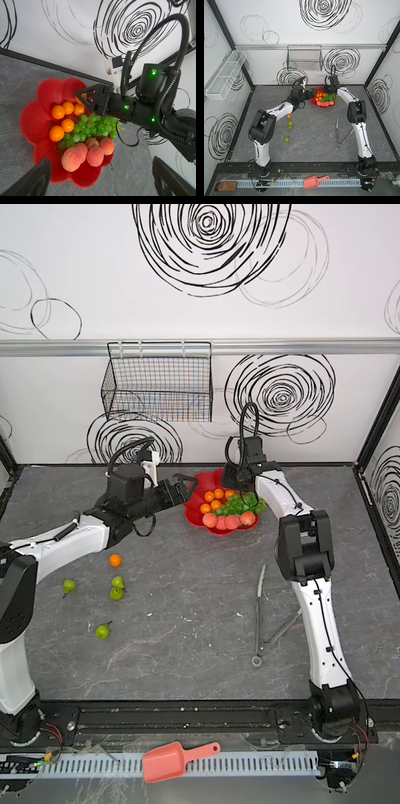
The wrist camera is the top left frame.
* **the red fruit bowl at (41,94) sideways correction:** Left 13 cm.
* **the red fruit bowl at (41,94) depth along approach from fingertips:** 16 cm.
